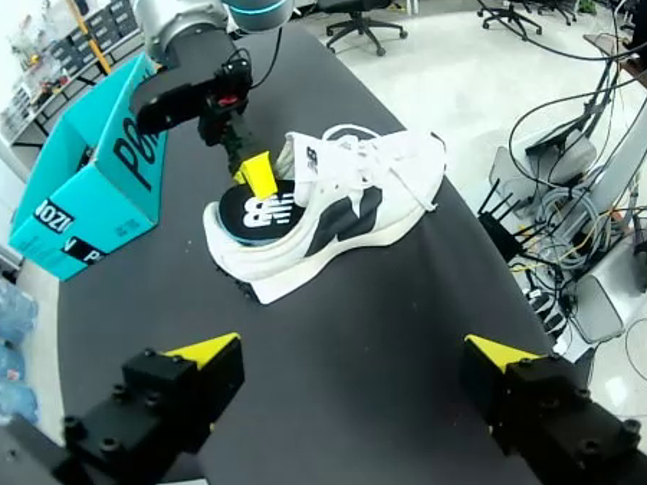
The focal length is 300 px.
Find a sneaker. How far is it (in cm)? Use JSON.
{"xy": [367, 184], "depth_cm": 29.9}
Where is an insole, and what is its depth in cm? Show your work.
Position in the image: (256, 220)
Edges: (220, 218), (303, 209)
Size in the image = √((303 - 220)² + (218 - 209)²) = 83 px
True size ≈ 7.9 cm
Distance = focal length × true size / size in the image = 300 × 7.9 / 83 = 28.6 cm
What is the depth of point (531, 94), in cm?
157.6
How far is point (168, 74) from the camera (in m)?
0.203
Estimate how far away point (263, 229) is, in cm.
26.8
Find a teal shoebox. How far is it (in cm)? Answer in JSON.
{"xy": [92, 195], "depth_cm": 30.2}
